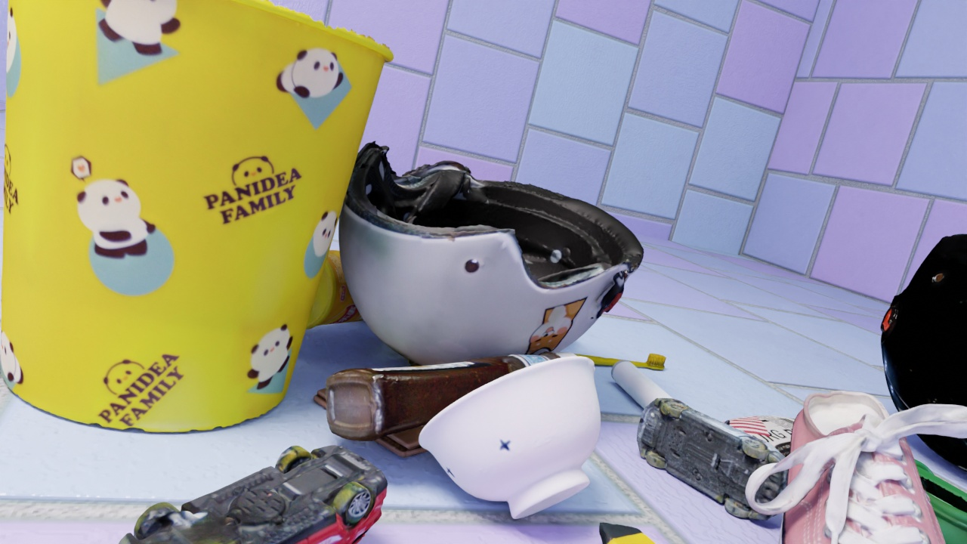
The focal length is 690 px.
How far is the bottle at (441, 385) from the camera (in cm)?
47.8
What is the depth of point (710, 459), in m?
0.500
